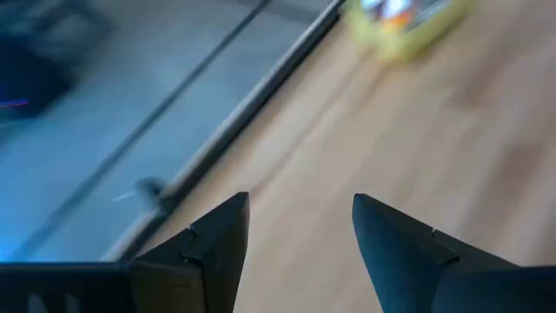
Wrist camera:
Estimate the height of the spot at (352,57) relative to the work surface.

0 mm

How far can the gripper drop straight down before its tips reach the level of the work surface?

260 mm

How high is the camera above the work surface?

364 mm

